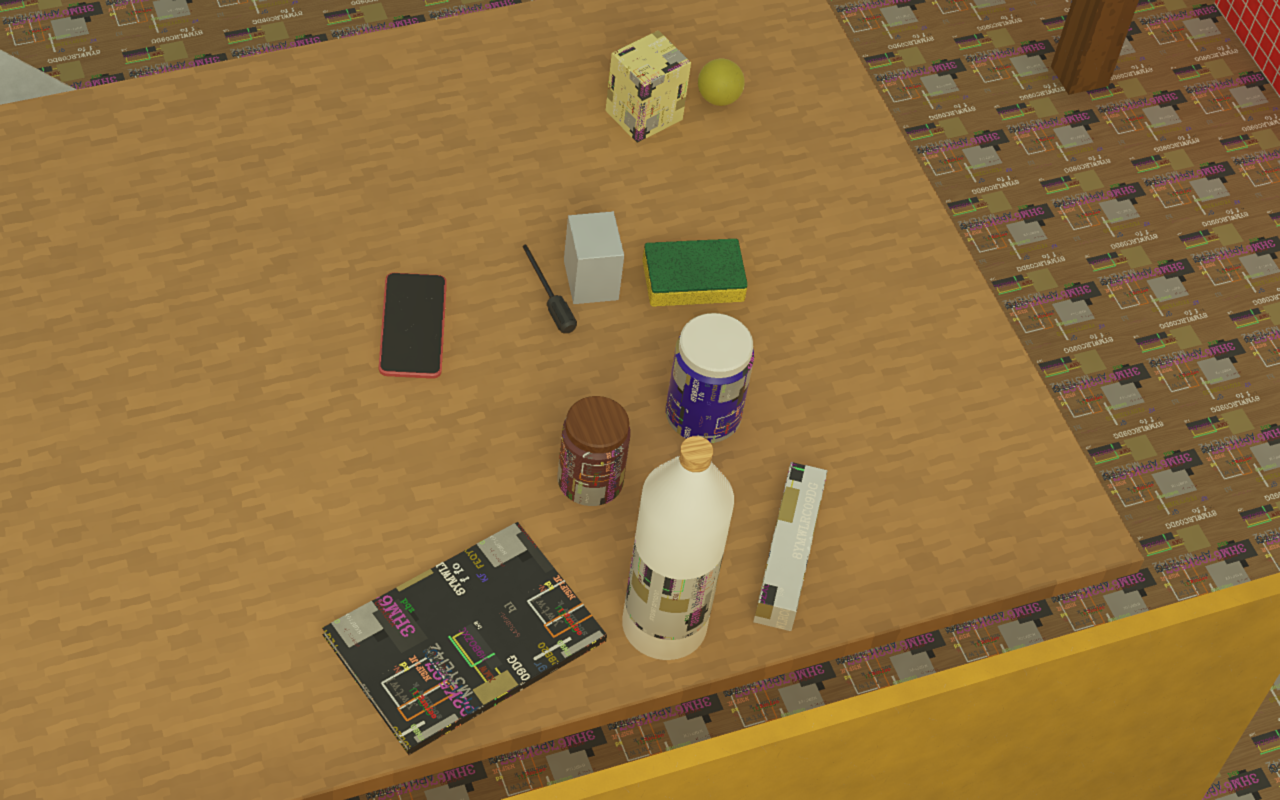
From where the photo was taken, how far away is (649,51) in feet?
9.046

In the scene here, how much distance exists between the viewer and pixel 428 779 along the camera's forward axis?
10.820ft

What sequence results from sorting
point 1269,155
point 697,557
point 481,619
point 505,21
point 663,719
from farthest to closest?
point 1269,155
point 663,719
point 505,21
point 481,619
point 697,557

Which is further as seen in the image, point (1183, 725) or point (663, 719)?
point (663, 719)

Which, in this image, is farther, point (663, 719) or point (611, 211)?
point (663, 719)

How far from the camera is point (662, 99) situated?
9.092 ft

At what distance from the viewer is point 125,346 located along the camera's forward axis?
2560mm

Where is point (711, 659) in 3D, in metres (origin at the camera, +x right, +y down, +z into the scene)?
(0.073, 0.265, 2.392)

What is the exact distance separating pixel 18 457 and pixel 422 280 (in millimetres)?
486

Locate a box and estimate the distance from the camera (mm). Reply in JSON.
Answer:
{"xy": [790, 547], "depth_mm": 2432}

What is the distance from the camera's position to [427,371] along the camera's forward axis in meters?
2.566

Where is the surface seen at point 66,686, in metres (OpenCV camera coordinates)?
(-0.565, 0.282, 2.309)

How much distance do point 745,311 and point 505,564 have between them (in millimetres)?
448

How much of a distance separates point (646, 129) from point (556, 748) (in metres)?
0.995

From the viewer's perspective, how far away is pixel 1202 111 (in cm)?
421.5

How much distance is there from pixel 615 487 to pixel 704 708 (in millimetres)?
1004

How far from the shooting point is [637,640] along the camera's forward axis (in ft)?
7.801

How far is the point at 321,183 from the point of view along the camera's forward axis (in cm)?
272.3
